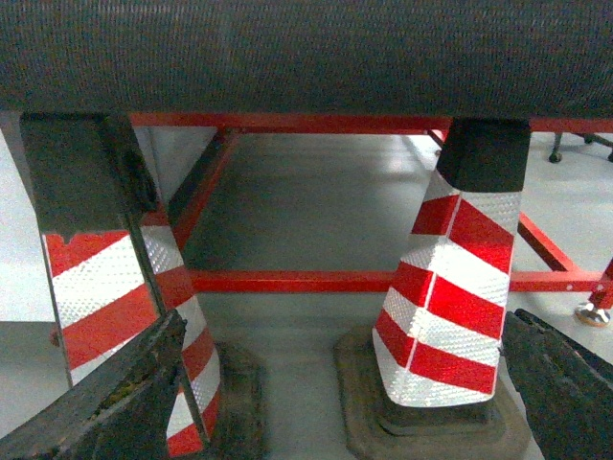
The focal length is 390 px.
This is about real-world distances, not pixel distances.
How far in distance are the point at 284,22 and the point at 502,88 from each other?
0.288 feet

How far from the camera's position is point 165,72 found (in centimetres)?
15.2

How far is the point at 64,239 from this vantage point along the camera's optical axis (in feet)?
1.490

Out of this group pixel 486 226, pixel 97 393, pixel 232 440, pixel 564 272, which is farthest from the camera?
pixel 564 272

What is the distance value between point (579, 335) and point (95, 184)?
3.683 feet

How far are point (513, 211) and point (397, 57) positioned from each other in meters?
0.482

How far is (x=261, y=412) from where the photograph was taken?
0.748 metres

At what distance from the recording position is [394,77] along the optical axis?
0.152 metres

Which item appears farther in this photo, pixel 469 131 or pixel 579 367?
pixel 469 131

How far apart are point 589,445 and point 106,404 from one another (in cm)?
9.2

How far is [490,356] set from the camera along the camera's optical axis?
2.184ft

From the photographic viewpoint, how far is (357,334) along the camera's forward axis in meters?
0.932

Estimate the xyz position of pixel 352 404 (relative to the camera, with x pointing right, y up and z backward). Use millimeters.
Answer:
(79, -336, -780)

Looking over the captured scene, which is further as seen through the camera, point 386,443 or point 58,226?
point 386,443

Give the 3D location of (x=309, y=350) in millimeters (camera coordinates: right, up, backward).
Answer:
(-10, -268, -929)

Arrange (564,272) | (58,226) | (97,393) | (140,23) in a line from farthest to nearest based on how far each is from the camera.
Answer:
(564,272), (58,226), (140,23), (97,393)

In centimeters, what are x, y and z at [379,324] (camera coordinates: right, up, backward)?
(13.5, -17.6, -79.5)

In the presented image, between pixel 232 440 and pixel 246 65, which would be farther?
pixel 232 440

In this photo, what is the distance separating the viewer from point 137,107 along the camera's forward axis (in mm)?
163

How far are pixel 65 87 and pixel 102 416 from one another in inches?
5.84

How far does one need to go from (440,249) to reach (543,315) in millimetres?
662

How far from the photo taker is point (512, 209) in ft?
1.835

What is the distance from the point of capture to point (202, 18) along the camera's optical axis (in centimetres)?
14.1
